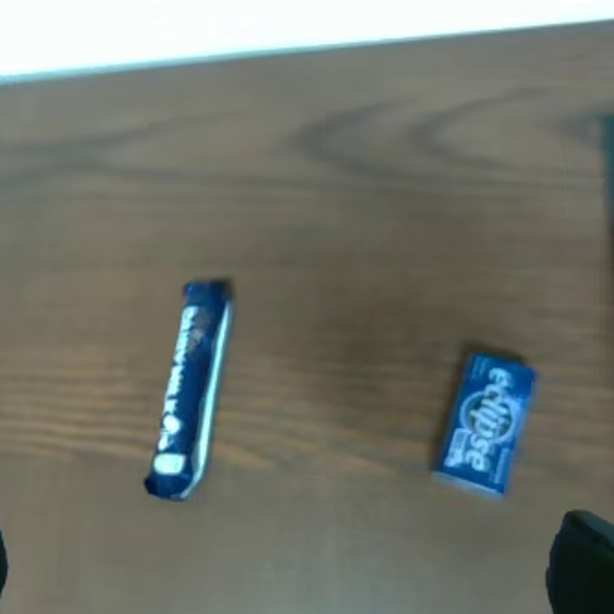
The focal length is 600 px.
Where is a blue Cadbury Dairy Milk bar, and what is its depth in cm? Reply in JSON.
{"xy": [199, 352], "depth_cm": 39.1}
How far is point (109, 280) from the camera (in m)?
0.456
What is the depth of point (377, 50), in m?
0.495
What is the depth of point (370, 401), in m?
0.383
